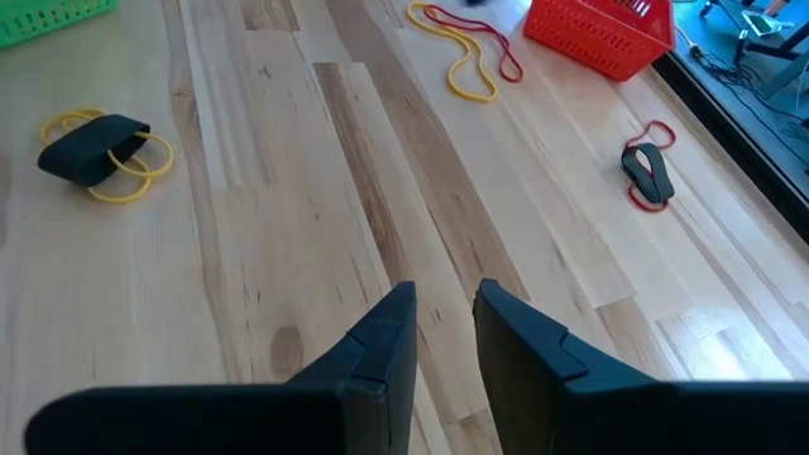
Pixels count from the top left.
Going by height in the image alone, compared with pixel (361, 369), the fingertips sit higher.
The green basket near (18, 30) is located 32.3 cm from the end effector's fingertips.
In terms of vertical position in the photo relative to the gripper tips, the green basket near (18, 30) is further up.
